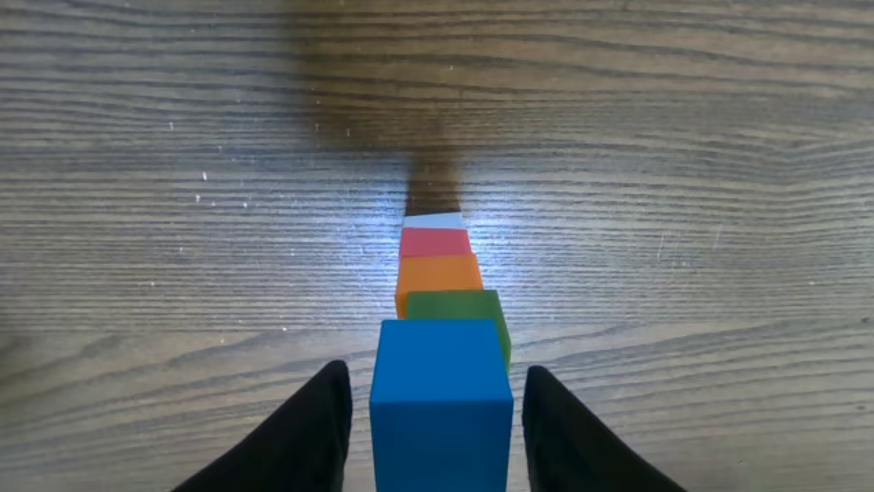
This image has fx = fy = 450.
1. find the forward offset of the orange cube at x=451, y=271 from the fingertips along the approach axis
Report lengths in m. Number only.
0.052
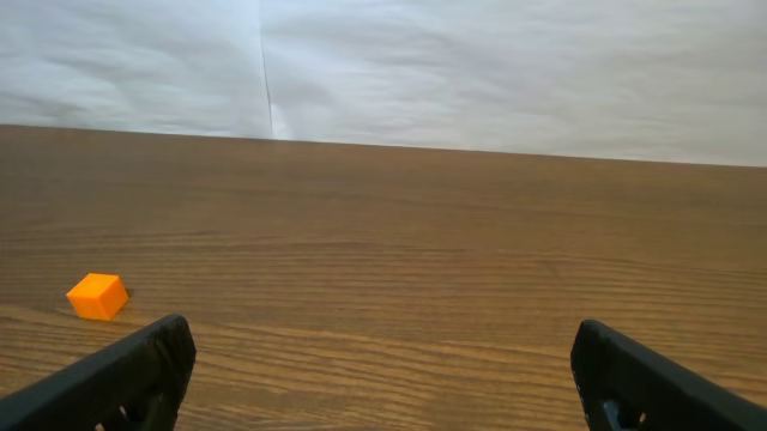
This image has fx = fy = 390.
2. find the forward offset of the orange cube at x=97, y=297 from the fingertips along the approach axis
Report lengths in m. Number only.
0.165
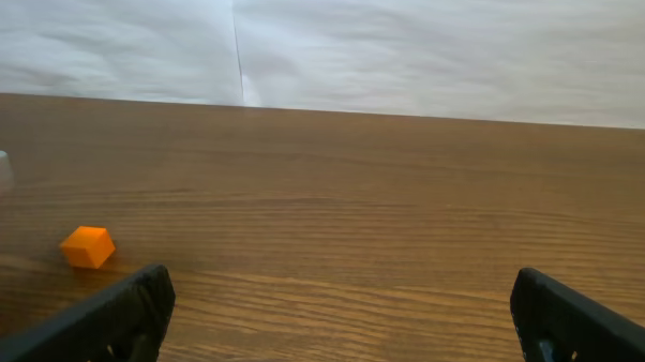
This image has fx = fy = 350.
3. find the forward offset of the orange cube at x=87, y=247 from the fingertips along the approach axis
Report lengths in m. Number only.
0.165
